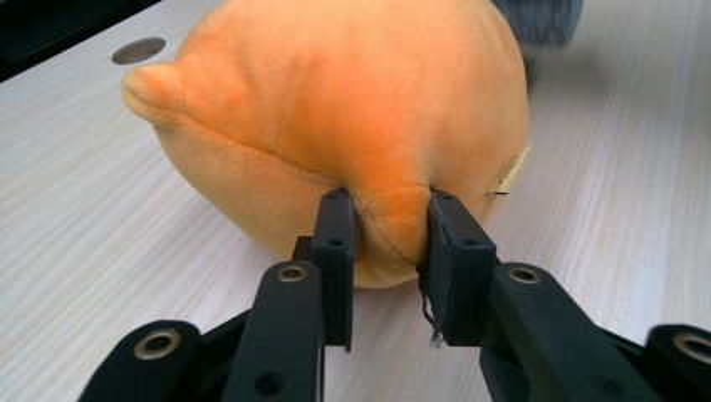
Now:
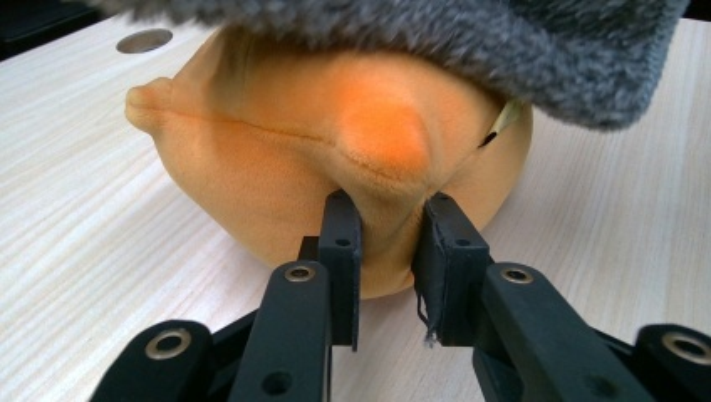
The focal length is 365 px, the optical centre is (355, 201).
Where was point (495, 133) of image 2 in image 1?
moved
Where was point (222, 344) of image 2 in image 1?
[212, 344]
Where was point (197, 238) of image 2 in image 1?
[199, 241]
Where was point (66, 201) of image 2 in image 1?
[72, 214]
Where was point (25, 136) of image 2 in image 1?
[31, 153]
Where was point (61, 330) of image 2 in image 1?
[72, 338]
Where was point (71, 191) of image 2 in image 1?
[76, 204]
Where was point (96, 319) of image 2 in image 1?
[104, 325]
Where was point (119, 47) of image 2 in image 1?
[115, 59]
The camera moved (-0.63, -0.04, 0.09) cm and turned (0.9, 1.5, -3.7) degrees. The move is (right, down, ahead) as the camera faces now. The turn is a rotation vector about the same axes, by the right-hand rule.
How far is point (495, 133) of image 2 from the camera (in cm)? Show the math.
Match in image 1: it moved, so can't triangulate
Depth by eye ≈ 10.1 cm
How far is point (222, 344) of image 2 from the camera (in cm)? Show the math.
Match in image 1: (212, 344)
Lens distortion: small
With the camera's turn undone = (212, 344) rotated by (-0.9, -1.5, 3.7) degrees = (191, 342)
Disparity in x = 191 − 222 = -31 px
Pixels from centre = 191 − 355 = -164 px
Depth = (focal length × move right − pixels from centre × move ahead) ÷ disparity = (365 × (-0.63) − (-164) × 0.09) ÷ (-31) = (-229.95 − (-14.76)) ÷ (-31) = -215.19 ÷ (-31) = 6.9 cm
